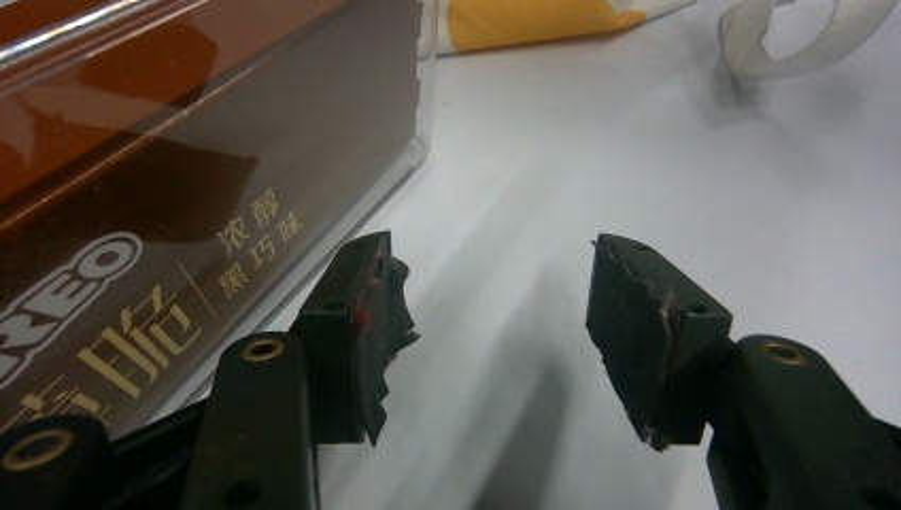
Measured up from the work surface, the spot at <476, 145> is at 0.000 m.
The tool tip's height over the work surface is 0.020 m.
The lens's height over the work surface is 0.112 m.
